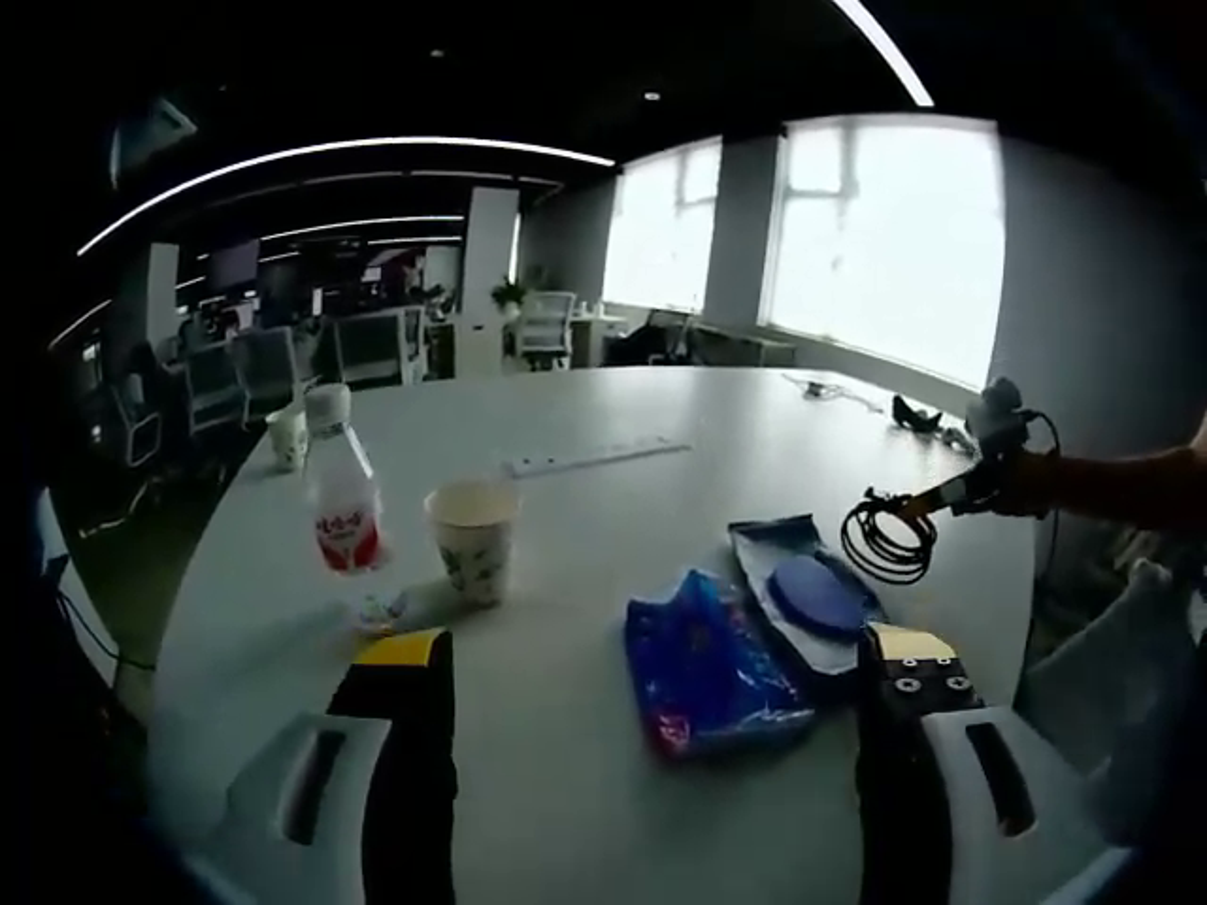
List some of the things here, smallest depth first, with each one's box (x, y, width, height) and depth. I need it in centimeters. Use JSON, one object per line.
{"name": "clear plastic bottle", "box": [304, 385, 86, 245], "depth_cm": 18.8}
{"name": "blue plastic package", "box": [624, 569, 191, 189], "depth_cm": 22.3}
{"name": "paper cup", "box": [424, 481, 97, 126], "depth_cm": 29.6}
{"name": "blue round lid", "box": [768, 556, 96, 85], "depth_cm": 31.4}
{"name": "white power strip", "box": [504, 436, 188, 43], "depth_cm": 61.6}
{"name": "office chair", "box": [332, 311, 72, 76], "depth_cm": 169.9}
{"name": "office chair", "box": [645, 309, 47, 57], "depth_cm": 284.9}
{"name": "office chair", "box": [515, 292, 60, 78], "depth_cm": 313.1}
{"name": "green potted plant", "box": [492, 277, 34, 45], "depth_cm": 323.9}

